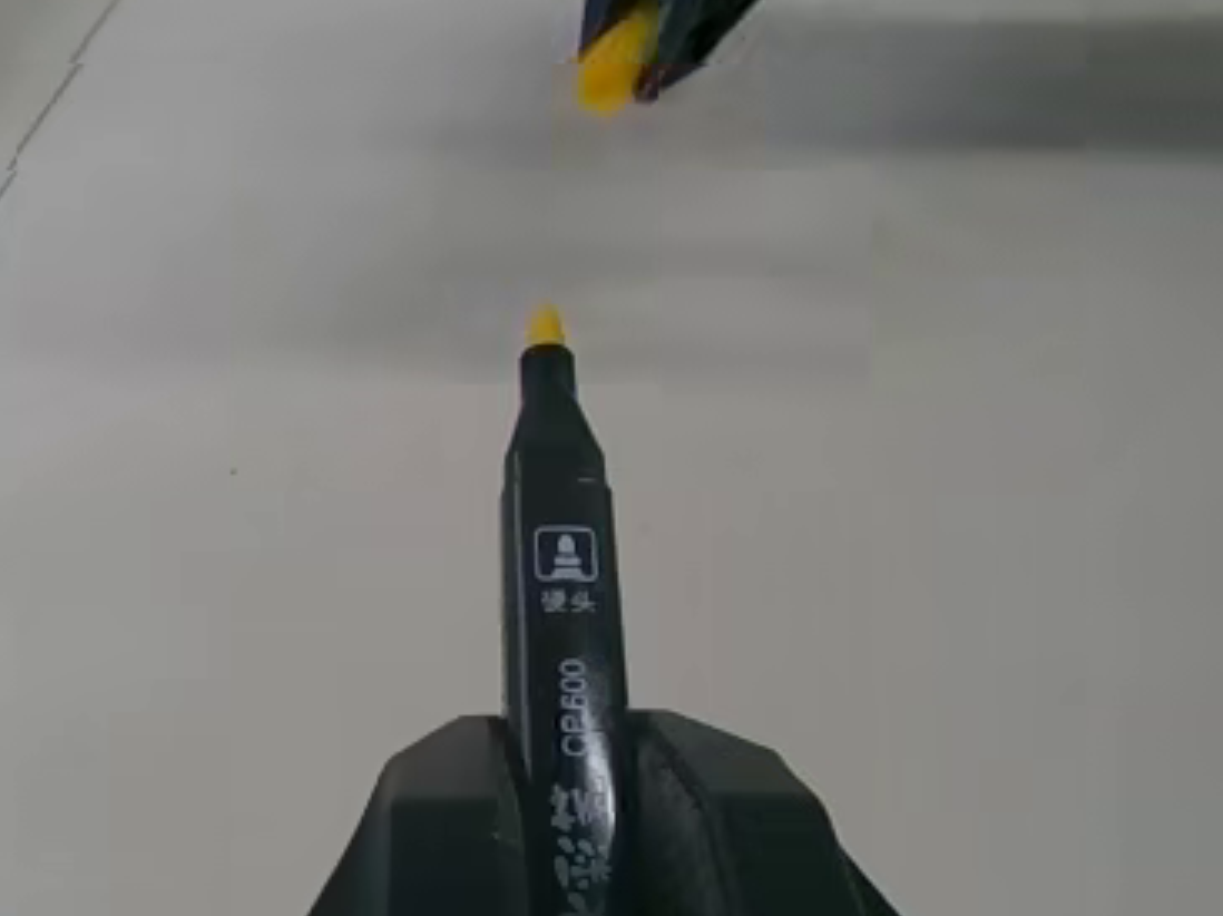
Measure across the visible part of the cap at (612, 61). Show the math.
Real size ≈ 2.3 cm
Edges: (592, 107), (637, 6)
Apparent size = √((637 - 592)² + (107 - 6)²) = 111 px
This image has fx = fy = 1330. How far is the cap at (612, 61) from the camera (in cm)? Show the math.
Depth = focal length × real size / apparent size = 1330 × 2.3 / 111 = 27.6 cm
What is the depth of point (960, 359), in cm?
27.7
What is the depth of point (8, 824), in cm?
23.0
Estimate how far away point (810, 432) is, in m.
0.268
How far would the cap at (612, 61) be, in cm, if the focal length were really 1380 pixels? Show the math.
Depth = focal length × real size / apparent size = 1380 × 2.3 / 111 = 28.6 cm
